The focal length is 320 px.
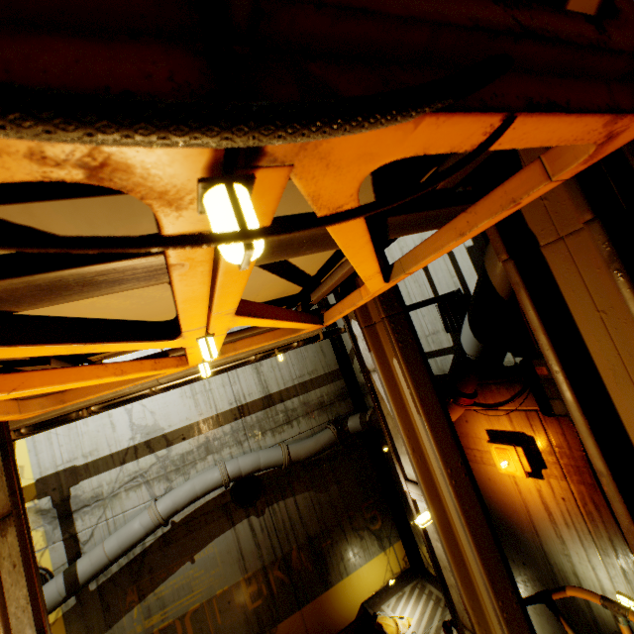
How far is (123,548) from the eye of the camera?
6.43 meters

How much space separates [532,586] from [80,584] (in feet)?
28.0

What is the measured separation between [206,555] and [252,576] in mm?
1306

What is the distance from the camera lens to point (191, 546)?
25.6 ft

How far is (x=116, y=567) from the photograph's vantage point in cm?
724

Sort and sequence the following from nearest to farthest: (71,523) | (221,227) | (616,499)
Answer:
(221,227) < (616,499) < (71,523)

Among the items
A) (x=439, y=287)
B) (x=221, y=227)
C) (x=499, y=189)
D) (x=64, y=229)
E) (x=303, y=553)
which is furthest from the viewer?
(x=303, y=553)

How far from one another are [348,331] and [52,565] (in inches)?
336

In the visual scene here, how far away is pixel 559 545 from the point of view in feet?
17.0

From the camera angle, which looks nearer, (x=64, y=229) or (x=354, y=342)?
(x=64, y=229)

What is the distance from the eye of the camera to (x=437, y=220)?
140cm

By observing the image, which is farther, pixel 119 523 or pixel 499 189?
pixel 119 523

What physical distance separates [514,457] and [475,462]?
49.8 inches

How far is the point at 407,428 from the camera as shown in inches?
129

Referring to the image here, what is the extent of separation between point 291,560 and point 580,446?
24.8 feet

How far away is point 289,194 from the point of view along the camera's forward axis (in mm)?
1286

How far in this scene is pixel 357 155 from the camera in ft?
1.80

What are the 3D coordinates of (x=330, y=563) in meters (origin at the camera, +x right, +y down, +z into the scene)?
(0.37, 6.83, 8.79)

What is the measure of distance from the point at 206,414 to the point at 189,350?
7.63 m

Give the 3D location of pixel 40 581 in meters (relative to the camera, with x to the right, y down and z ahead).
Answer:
(-2.25, 2.15, 2.58)

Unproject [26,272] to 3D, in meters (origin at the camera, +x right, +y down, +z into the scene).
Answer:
(-0.67, -0.10, 0.73)

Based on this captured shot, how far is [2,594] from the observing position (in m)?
2.15
